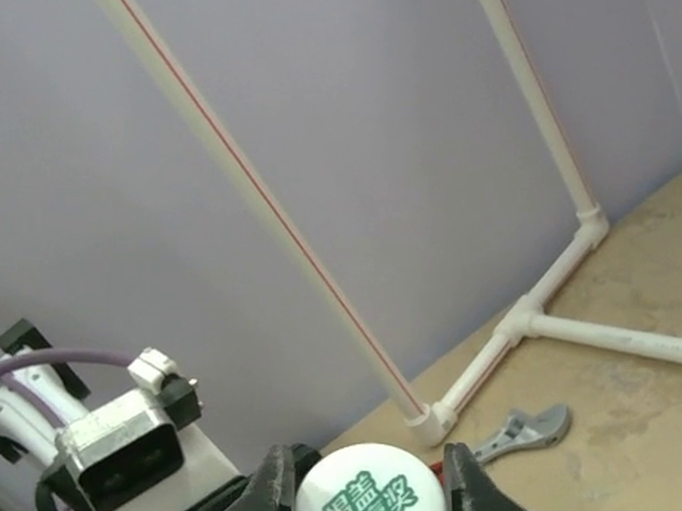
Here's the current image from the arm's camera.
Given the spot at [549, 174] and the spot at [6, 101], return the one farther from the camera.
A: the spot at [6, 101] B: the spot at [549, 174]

B: the spot at [549, 174]

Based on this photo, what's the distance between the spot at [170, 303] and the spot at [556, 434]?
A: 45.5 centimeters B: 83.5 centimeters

A: 45.5 centimeters

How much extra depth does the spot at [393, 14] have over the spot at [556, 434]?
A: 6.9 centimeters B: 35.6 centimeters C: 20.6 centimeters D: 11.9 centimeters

D: 11.9 centimeters

